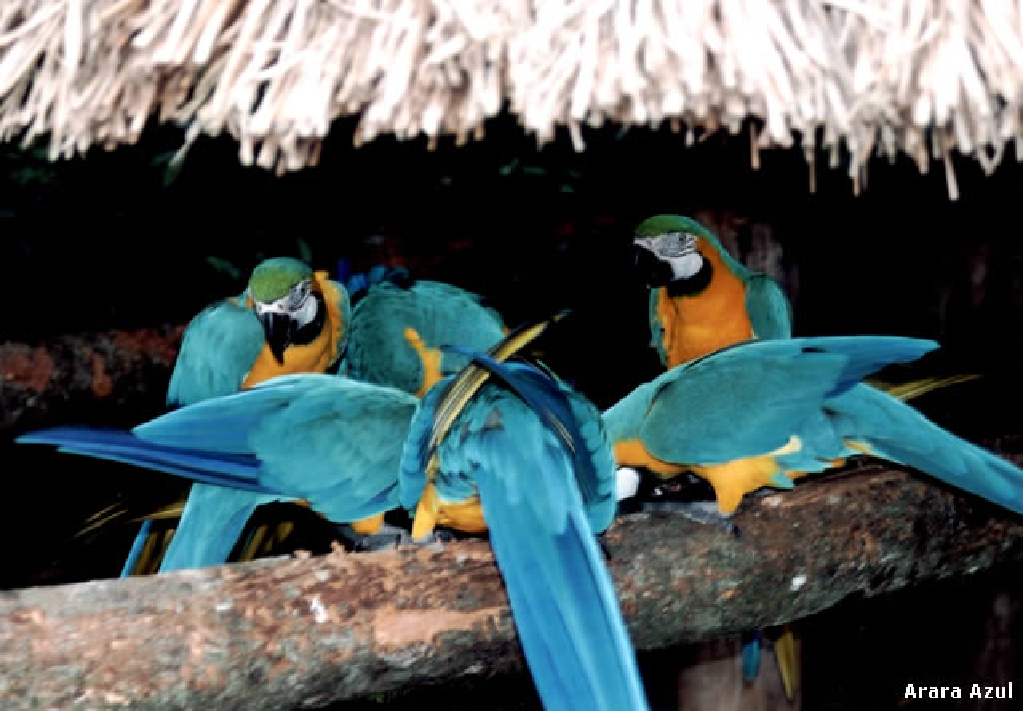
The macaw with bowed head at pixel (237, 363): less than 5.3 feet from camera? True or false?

False

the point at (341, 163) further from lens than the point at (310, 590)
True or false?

True

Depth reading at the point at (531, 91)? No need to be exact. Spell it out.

Five feet

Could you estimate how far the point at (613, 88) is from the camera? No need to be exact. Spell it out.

Five feet

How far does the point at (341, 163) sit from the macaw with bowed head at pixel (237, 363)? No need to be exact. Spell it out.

Three feet

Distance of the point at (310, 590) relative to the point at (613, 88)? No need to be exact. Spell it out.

Two feet

